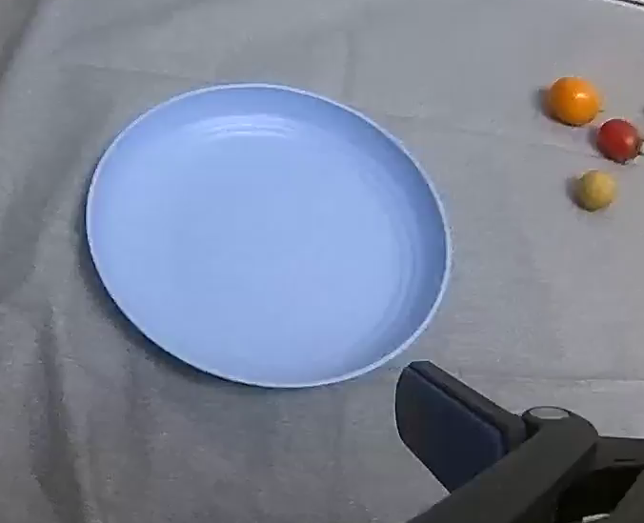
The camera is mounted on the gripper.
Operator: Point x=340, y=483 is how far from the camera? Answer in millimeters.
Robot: 321 millimeters.
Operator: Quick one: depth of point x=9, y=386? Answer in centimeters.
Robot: 30.4 centimeters.
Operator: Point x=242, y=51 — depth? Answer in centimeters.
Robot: 46.3 centimeters.
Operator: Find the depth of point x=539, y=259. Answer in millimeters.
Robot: 418 millimeters.
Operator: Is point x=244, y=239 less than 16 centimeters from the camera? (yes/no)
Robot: No.
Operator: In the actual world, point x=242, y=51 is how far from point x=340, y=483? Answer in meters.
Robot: 0.290 meters.
